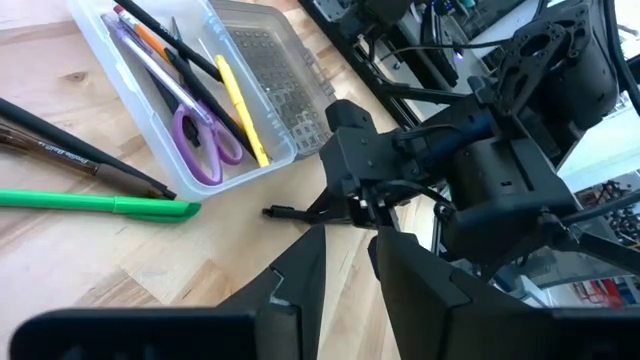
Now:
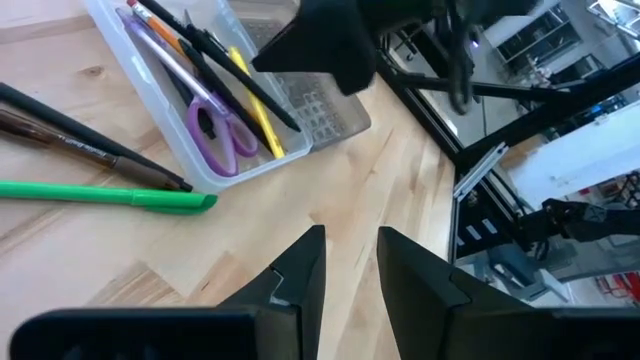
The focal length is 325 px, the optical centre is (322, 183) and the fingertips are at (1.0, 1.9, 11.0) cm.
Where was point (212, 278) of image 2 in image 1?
[194, 286]
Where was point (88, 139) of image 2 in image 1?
[70, 146]
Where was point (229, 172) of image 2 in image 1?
[213, 180]
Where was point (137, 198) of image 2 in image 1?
[119, 206]
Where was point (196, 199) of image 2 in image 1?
[179, 207]
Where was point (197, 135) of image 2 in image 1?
[181, 143]
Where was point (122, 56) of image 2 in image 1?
[106, 62]
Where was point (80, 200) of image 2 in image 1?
[60, 208]
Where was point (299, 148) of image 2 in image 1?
[284, 156]
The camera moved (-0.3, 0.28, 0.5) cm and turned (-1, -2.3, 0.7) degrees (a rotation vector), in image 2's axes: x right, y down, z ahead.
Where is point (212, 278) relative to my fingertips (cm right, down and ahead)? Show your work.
Match in image 1: (194, 286)
Lens distortion: small
Without the rotation = (194, 286) rotated by (1, 2.3, -0.7) degrees = (211, 280)
Parallax in y = 280 - 278 = 2 px, too small to triangulate
Estimated depth: about 24.9 cm
Right of the camera = (x - centre x) * depth / focal length = (212 - 322) * 24.9 / 325 = -8.4 cm
Down from the camera = (y - centre y) * depth / focal length = (278 - 183) * 24.9 / 325 = 7.3 cm
From the fingertips = (right, down, depth) - fingertips = (-8.4, 7.3, 24.9) - (1.0, 1.9, 11.0) = (-9.4, 5.4, 13.9) cm
Would the fingertips close on that exact spot? no
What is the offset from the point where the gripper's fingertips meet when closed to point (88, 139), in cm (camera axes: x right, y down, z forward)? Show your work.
Match in image 1: (70, 146)
Lens distortion: small
Without the rotation = (70, 146) rotated by (1, 2.3, -0.7) degrees = (89, 144)
Parallax in y = 144 - 139 = 5 px, too small to triangulate
Estimated depth: about 22.7 cm
Right of the camera: about -16.6 cm
Down from the camera: about -3.1 cm
From the fingertips = (right, down, depth) - fingertips = (-16.6, -3.1, 22.7) - (1.0, 1.9, 11.0) = (-17.6, -5.0, 11.7) cm
Would the fingertips close on that exact spot? no
